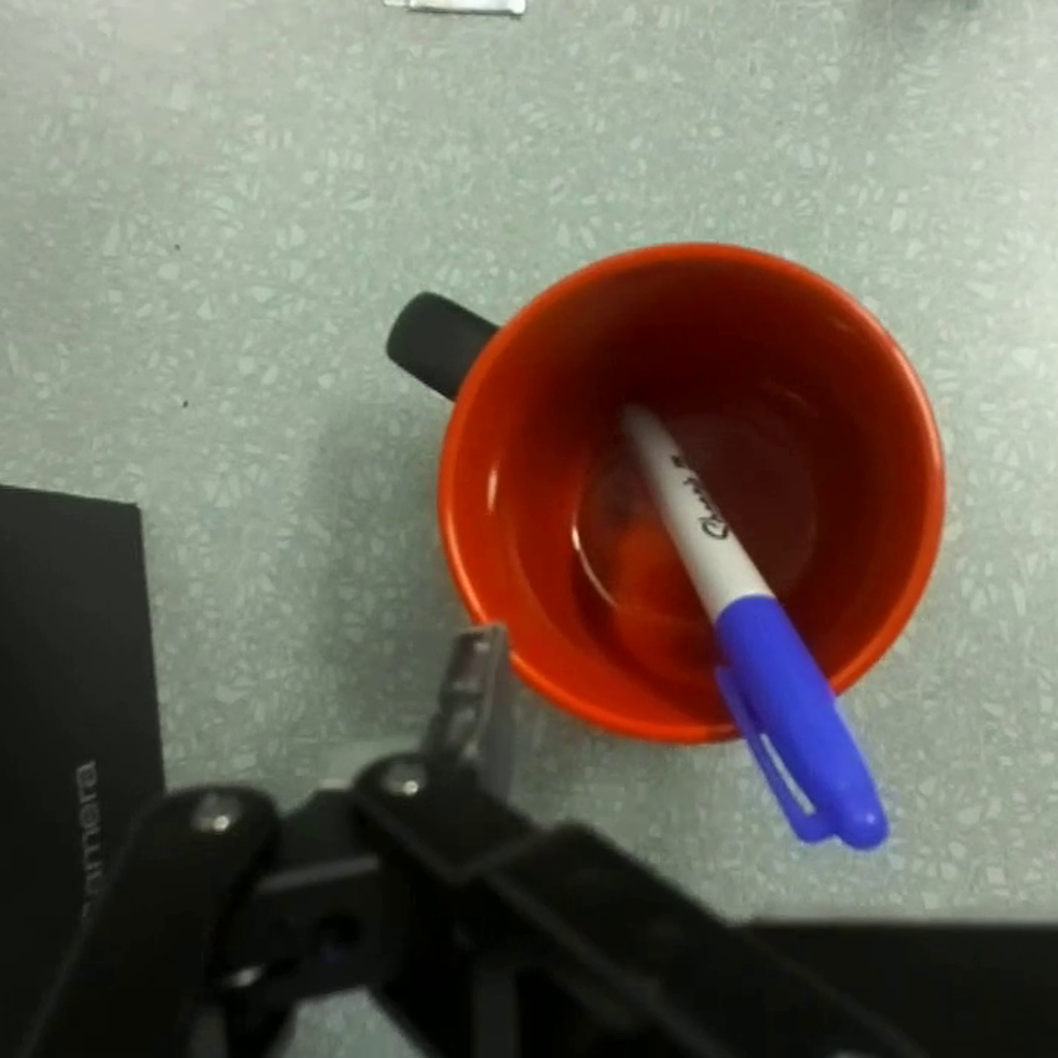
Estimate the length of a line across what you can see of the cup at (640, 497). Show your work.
Actual size ≈ 8.7 cm
Edge pixels: (446, 552), (932, 416)
Apparent size = √((932 − 446)² + (552 − 416)²) = 505 px
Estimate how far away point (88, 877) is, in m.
0.249
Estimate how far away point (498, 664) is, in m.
0.147
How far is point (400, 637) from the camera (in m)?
0.282
